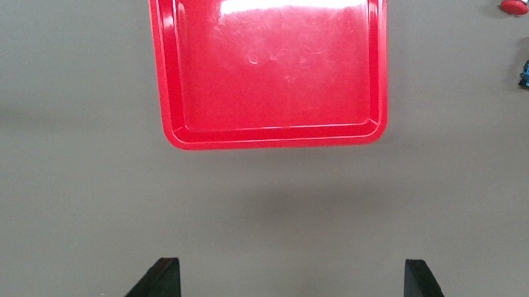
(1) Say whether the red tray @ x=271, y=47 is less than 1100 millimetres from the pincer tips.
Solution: yes
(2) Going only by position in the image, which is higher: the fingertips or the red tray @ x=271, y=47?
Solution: the red tray @ x=271, y=47
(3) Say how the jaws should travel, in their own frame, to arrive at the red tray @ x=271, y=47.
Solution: 58 millimetres to the left, 138 millimetres up and 414 millimetres forward
